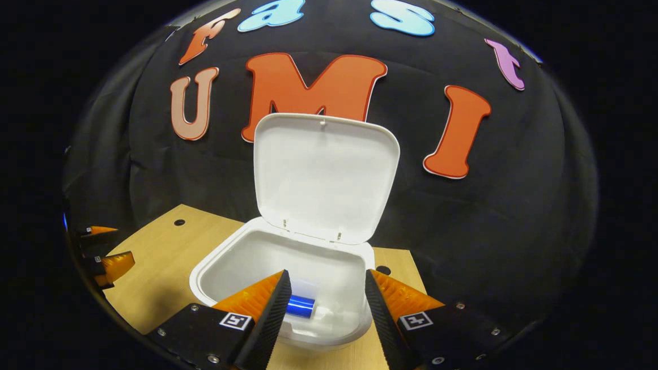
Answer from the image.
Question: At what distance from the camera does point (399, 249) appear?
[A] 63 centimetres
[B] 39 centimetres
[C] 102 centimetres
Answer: [A]

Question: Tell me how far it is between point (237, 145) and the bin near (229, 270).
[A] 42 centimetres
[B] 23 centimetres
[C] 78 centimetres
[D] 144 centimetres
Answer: [A]

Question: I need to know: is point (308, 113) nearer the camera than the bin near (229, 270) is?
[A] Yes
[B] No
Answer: [B]

